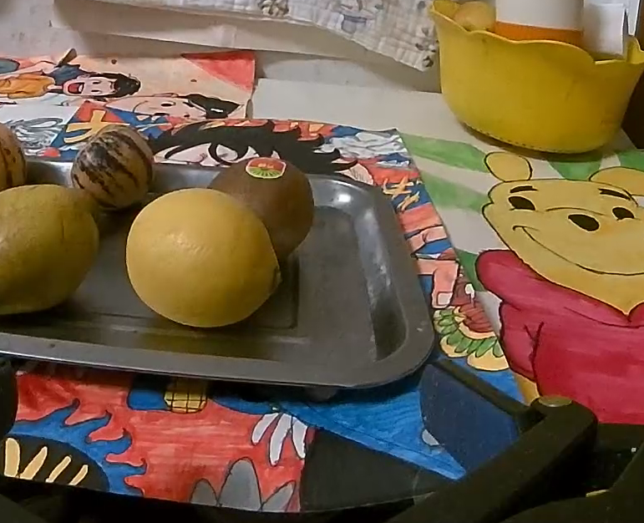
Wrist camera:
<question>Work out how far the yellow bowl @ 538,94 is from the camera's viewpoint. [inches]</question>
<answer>17.8 in</answer>
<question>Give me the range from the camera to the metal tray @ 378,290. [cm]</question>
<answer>28.8 cm</answer>
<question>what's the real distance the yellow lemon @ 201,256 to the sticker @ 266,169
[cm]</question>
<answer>7.1 cm</answer>
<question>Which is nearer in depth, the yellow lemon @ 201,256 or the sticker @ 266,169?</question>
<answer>The yellow lemon</answer>
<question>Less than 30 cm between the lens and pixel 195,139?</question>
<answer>No</answer>
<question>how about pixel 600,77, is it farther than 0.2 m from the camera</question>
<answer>Yes</answer>
